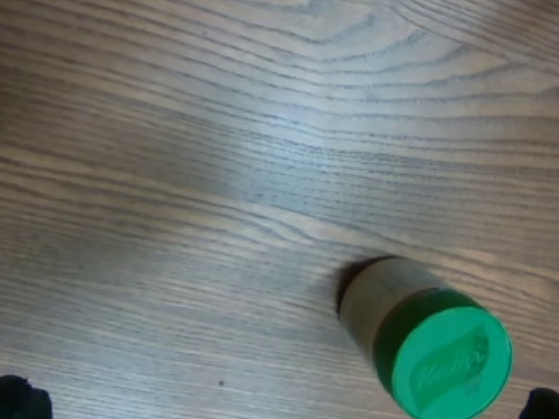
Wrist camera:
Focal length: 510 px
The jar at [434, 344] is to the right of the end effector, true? Yep
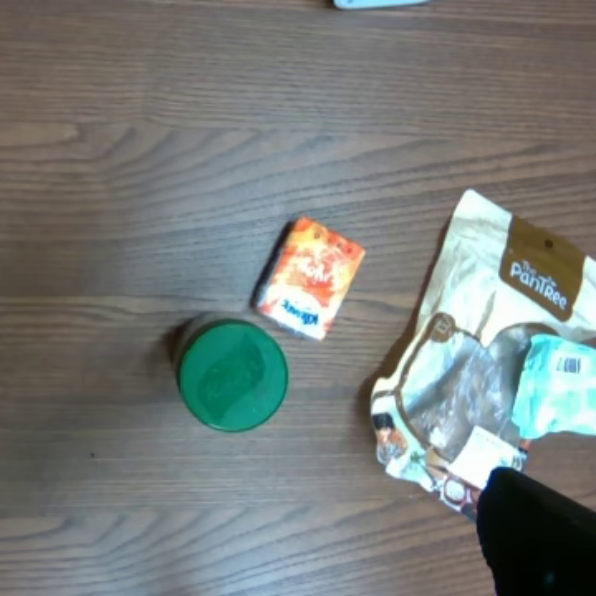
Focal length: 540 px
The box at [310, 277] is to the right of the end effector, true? Yep
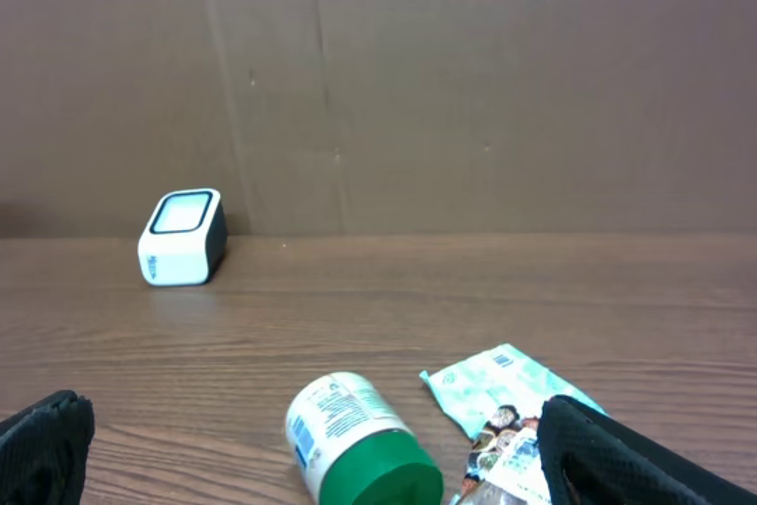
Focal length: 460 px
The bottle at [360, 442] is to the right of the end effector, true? Yep
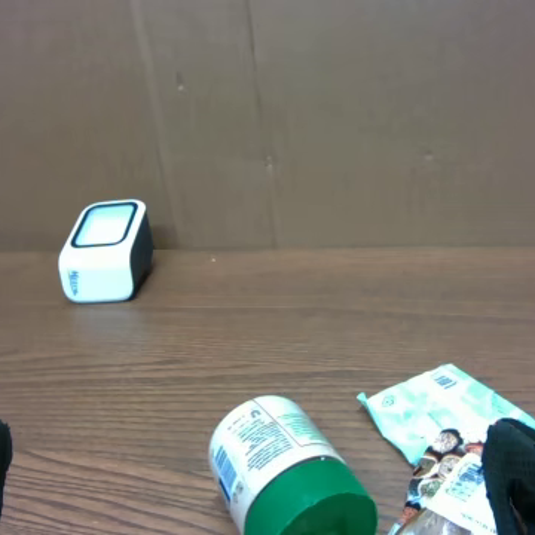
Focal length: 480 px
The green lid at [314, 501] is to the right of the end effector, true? Yep
